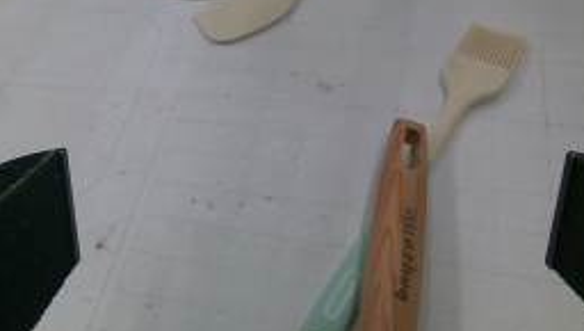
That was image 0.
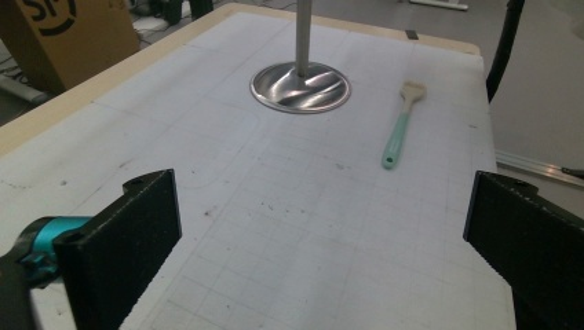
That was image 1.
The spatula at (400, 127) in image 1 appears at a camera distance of 0.376 m.
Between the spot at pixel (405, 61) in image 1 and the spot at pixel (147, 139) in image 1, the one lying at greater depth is the spot at pixel (405, 61) in image 1.
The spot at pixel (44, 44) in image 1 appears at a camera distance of 1.292 m.
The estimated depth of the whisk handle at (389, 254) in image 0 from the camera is 0.199 m.
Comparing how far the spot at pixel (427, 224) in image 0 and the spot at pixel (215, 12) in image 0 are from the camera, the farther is the spot at pixel (215, 12) in image 0.
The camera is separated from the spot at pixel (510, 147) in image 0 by 0.245 m.
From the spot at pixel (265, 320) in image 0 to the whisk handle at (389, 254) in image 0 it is 0.063 m.
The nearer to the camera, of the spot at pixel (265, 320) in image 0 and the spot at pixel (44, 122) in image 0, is the spot at pixel (265, 320) in image 0.
